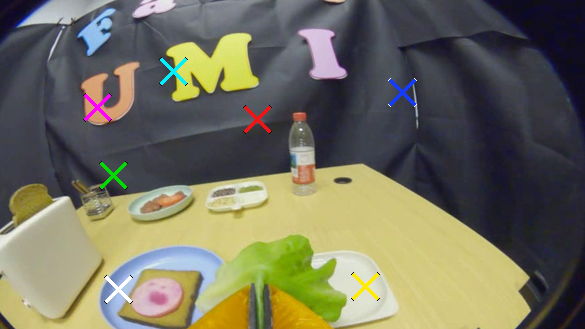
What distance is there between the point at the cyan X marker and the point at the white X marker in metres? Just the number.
0.891
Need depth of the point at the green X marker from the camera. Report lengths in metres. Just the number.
0.706
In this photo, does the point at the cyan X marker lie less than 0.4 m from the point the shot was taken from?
No.
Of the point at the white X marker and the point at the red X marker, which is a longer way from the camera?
point at the red X marker
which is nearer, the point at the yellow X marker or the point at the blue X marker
point at the yellow X marker
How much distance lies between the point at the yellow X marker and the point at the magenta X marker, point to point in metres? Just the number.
1.146
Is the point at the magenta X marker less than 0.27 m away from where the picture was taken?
No.
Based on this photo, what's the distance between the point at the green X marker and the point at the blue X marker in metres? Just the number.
1.368
